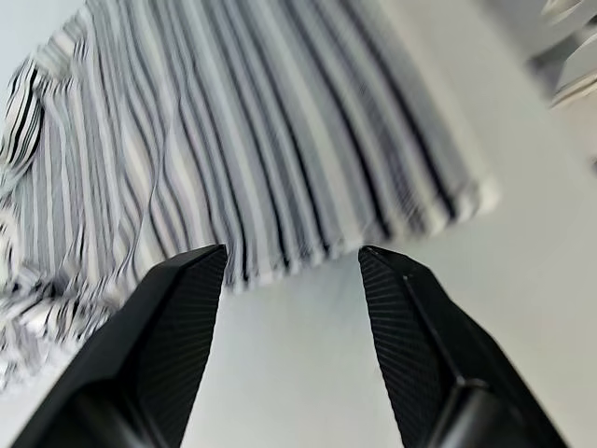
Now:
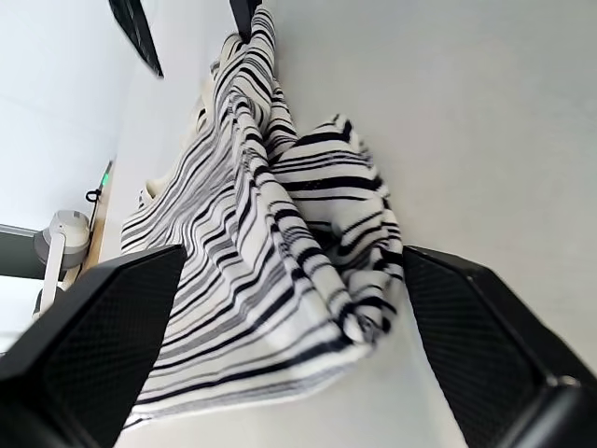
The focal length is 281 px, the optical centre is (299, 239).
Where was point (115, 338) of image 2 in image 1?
on the gripper
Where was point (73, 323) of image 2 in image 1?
on the gripper
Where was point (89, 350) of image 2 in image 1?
on the gripper
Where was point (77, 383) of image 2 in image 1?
on the gripper
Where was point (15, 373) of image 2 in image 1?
on the gripper
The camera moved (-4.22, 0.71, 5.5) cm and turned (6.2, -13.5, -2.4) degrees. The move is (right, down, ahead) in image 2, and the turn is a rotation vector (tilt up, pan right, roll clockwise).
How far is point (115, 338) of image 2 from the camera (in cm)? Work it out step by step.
Match in image 1: it moves with the camera, so can't triangulate
Depth ≈ 6.3 cm
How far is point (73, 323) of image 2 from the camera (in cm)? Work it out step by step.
Match in image 1: it moves with the camera, so can't triangulate
Depth ≈ 5.3 cm
